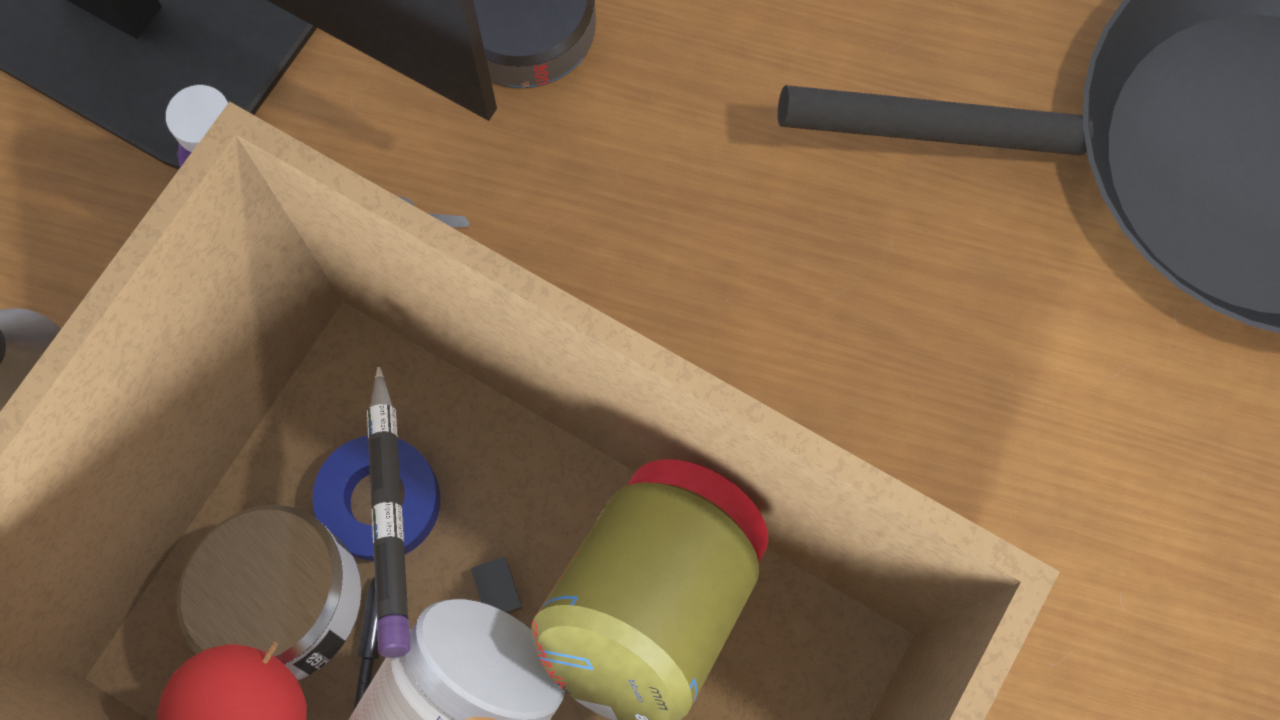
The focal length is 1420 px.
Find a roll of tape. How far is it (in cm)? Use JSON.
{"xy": [351, 472], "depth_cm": 74.5}
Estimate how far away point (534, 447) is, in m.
0.768
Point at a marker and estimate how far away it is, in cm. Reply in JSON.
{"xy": [387, 525], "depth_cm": 62.7}
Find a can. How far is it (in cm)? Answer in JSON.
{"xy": [271, 588], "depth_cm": 68.8}
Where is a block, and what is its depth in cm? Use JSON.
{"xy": [497, 585], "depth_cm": 73.7}
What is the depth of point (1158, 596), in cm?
74.9
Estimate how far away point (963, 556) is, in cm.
54.5
